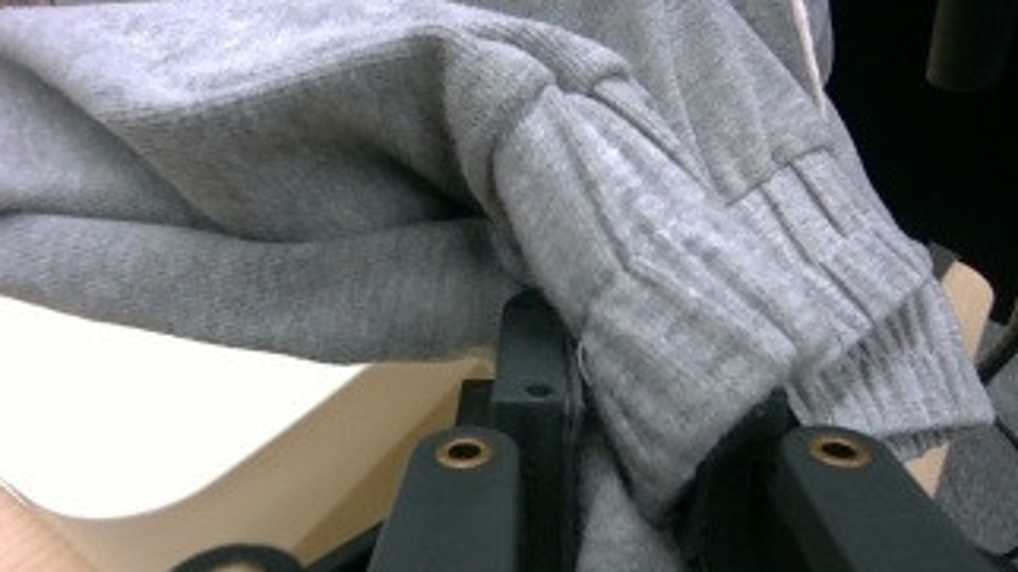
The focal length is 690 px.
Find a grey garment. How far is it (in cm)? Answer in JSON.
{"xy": [361, 153], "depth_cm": 10.4}
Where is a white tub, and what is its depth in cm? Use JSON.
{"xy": [121, 425], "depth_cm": 30.1}
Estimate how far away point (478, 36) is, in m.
0.094
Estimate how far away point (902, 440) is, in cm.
12.5
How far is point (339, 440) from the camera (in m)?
0.265
